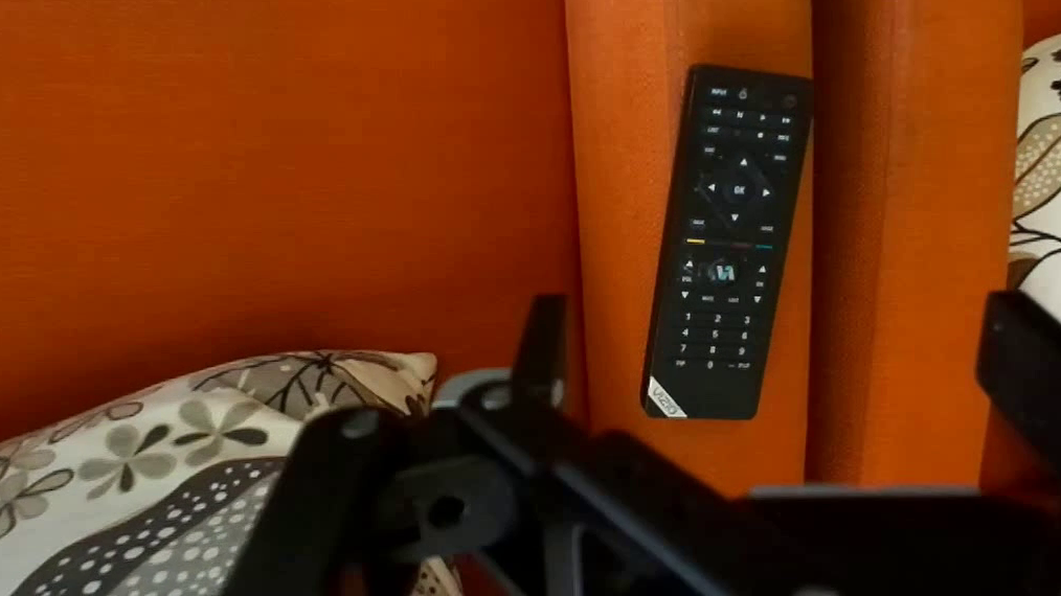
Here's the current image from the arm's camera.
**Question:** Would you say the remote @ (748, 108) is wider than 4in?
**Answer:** No.

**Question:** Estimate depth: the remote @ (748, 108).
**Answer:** Its depth is about 32.9cm.

